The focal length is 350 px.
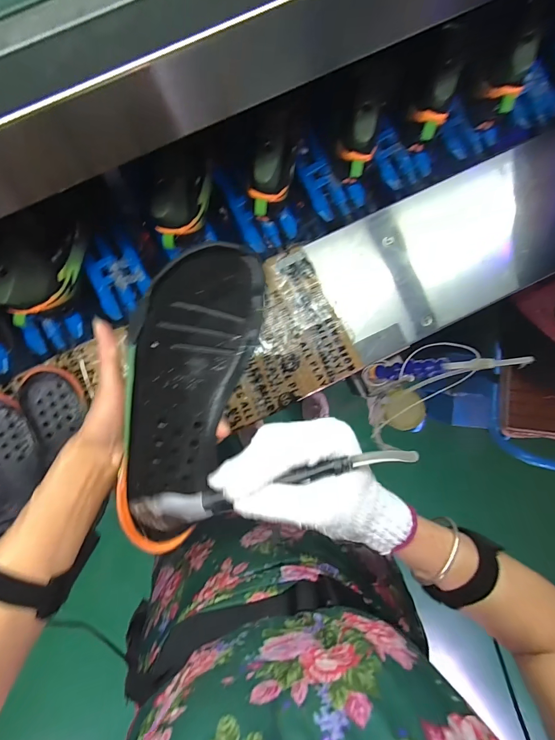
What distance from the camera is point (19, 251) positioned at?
48.5 centimetres

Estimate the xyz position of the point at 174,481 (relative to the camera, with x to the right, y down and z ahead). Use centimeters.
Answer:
(-9.7, 10.5, 33.0)

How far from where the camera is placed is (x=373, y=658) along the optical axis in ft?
0.693

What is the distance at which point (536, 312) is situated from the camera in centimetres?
77.0

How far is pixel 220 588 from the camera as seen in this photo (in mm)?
352

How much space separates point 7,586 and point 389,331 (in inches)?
22.93

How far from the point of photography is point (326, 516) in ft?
0.802

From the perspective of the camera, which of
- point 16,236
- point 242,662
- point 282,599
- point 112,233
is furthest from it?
point 112,233

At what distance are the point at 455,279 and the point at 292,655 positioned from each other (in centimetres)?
107.6

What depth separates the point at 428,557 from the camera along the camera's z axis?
29.6 centimetres

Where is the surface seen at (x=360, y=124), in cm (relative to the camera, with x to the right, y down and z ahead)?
(12.2, -36.3, 51.5)

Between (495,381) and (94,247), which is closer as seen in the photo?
(94,247)

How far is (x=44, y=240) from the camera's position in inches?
20.09

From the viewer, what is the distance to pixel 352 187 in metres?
0.657

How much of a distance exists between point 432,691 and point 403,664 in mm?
18

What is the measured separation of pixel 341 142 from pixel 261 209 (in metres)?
0.194

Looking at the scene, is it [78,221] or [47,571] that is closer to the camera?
[47,571]

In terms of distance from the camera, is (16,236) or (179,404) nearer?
(179,404)

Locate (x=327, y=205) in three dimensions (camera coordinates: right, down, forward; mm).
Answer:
(92, -303, 642)

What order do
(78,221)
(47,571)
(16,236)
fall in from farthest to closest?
(78,221), (16,236), (47,571)

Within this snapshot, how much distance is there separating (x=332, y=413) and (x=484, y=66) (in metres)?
1.117

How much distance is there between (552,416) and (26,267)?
1.288 meters

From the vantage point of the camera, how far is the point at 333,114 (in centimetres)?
56.6
